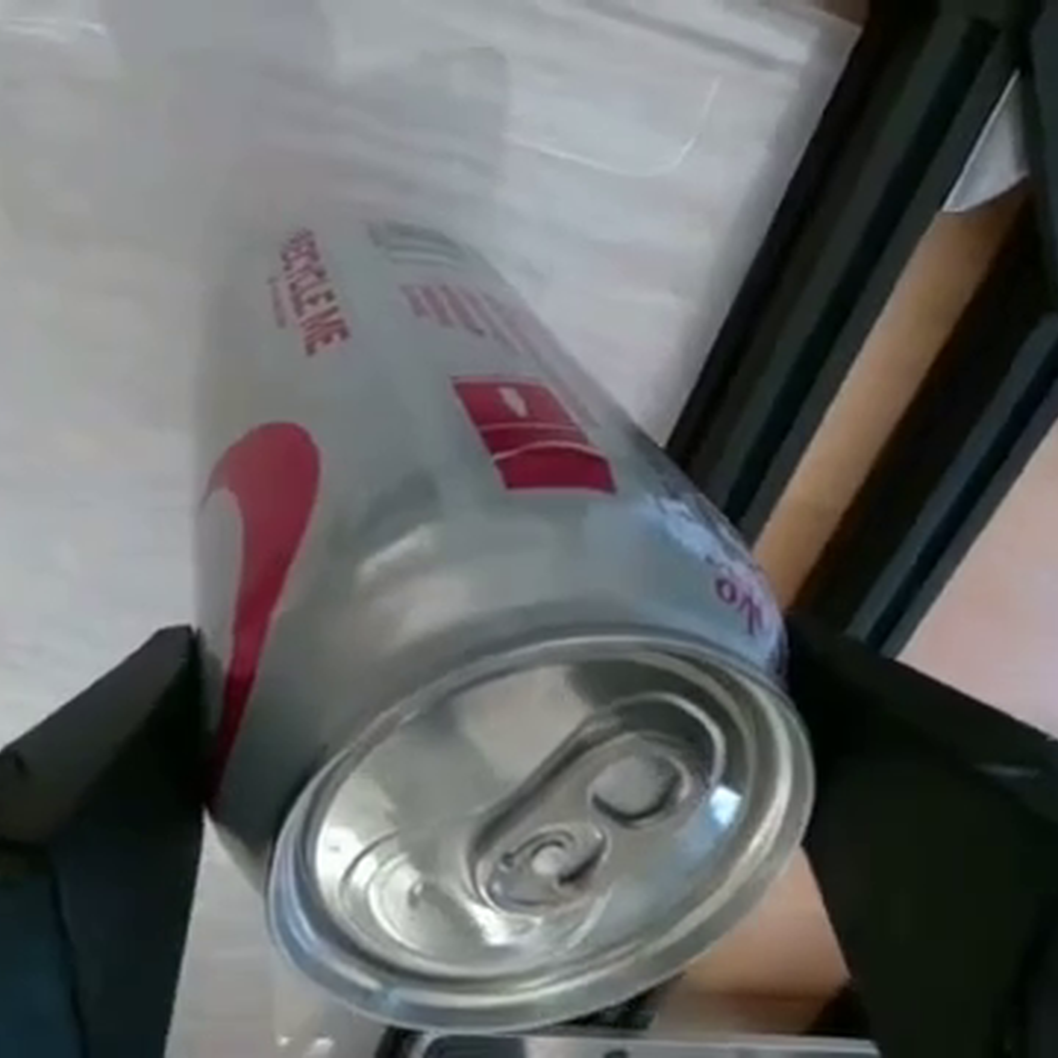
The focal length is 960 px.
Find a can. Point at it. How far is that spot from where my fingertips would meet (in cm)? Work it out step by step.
Where the fingertips would meet: at (493, 694), depth ≈ 10.9 cm
Can: at (512, 753), depth ≈ 9.1 cm
Ahead = object depth - fingertip depth = 9.1 - 10.9 = -1.8 cm
Right of the fingertips ≈ 0.0 cm
Down from the fingertips ≈ 0.3 cm
Straight-line distance = √(ahead² + right² + down²) = √((-1.8)² + 0.0² + 0.3²) = 1.8 cm
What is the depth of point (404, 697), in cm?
8.3
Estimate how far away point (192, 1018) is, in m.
0.296
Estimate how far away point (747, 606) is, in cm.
9.2
